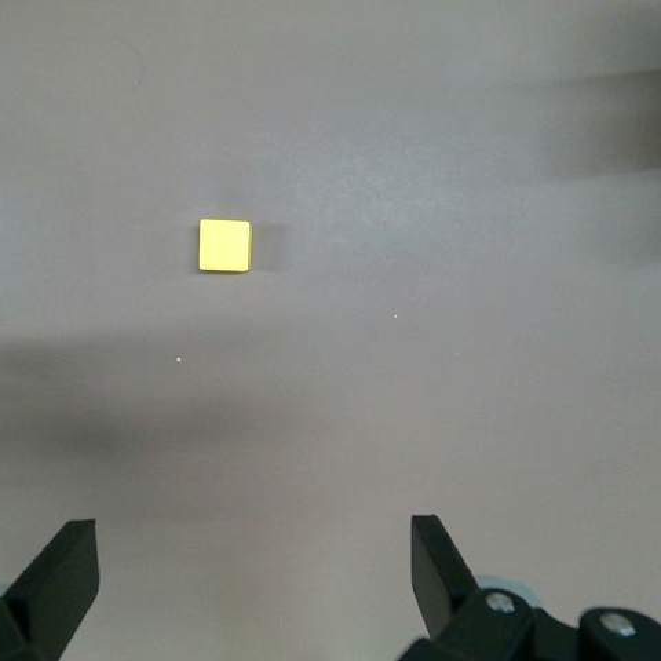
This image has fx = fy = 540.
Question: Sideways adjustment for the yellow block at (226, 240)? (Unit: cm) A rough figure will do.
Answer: 5 cm left, approximately.

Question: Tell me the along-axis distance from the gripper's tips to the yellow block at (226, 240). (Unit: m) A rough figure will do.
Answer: About 0.38 m, forward only.

